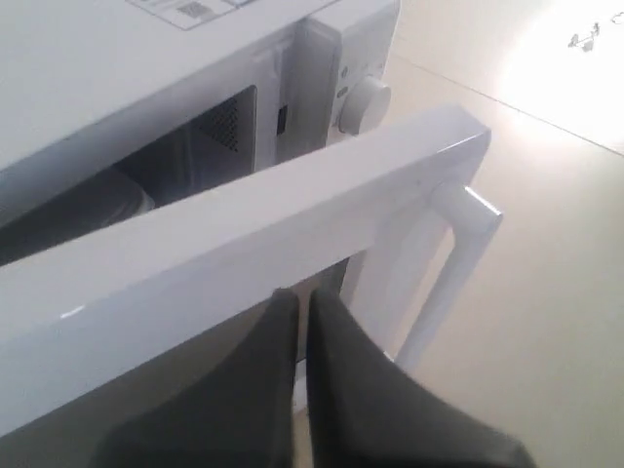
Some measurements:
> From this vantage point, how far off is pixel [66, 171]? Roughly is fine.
Roughly 22 cm.
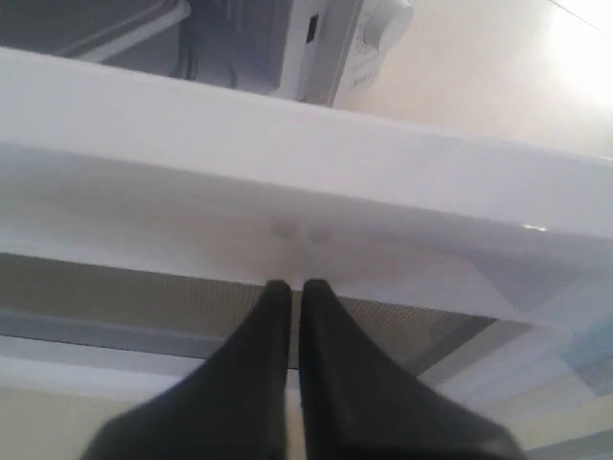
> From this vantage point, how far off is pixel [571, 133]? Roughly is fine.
Roughly 53 cm.
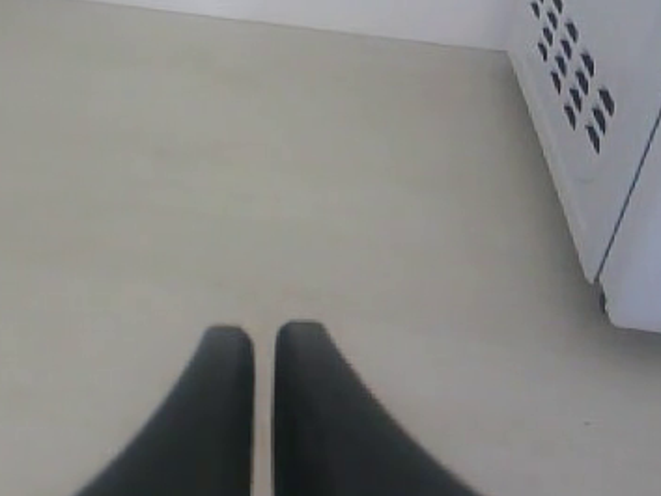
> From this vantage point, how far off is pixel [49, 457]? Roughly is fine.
Roughly 34 cm.
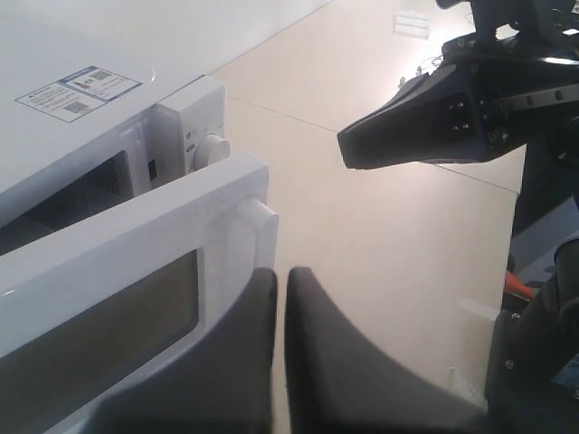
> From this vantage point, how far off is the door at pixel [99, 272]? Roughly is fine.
Roughly 29 cm.
